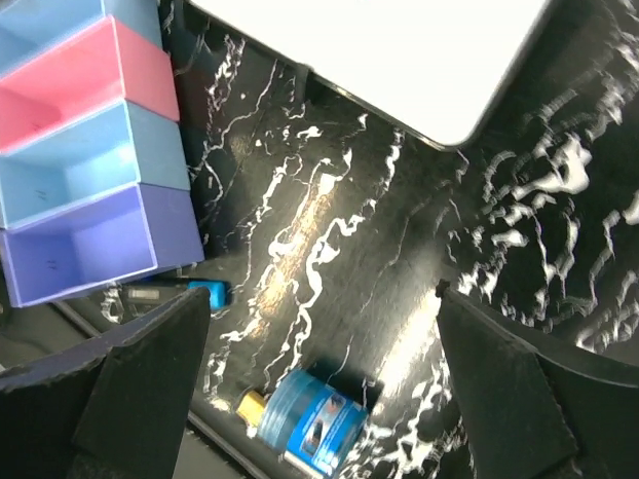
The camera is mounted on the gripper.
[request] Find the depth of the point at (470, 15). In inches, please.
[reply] about 10.4 inches
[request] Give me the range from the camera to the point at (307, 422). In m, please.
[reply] about 0.306 metres
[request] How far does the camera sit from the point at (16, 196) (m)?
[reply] about 0.401 metres
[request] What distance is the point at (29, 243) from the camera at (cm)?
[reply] about 40.0 centimetres
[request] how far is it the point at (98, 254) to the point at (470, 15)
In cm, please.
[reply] about 41.4 centimetres
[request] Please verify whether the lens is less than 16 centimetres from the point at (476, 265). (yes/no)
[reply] no
